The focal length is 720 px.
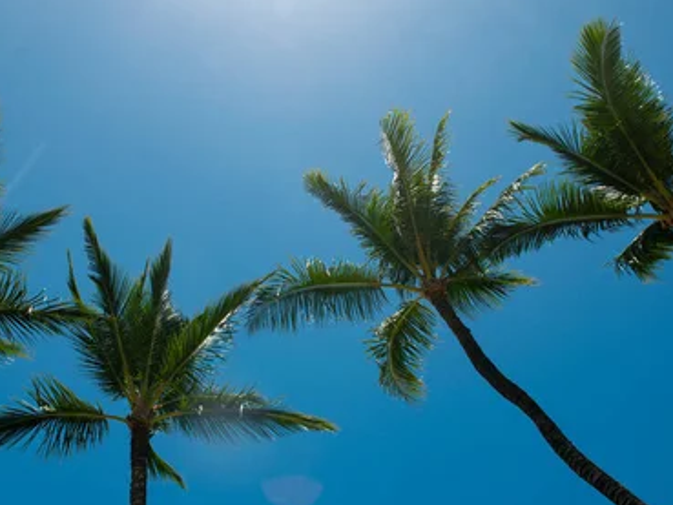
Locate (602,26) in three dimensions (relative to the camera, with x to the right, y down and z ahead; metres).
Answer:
(4.92, -4.20, 13.88)

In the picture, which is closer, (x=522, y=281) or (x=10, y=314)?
(x=10, y=314)

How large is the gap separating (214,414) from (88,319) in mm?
3016

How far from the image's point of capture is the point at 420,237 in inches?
600

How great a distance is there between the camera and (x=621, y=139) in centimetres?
1395

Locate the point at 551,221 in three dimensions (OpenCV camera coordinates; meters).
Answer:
(4.12, -0.59, 14.23)

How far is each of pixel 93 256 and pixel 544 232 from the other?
9.04 meters

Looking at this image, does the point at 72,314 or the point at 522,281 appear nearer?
the point at 72,314

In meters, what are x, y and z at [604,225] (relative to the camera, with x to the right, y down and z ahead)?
(5.13, -0.52, 14.30)

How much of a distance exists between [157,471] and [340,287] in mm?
5691

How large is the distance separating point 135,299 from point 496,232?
24.2 ft

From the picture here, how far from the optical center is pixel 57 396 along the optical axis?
12658mm

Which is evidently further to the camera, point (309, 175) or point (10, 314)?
point (309, 175)

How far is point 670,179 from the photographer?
14.2 m

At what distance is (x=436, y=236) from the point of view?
50.2ft

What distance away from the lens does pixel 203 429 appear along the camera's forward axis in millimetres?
13762

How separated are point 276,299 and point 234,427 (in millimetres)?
2778

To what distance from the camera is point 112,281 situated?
560 inches

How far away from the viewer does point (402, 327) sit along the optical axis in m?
15.3

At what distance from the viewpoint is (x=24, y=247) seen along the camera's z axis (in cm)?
1269

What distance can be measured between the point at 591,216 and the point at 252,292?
21.9 feet
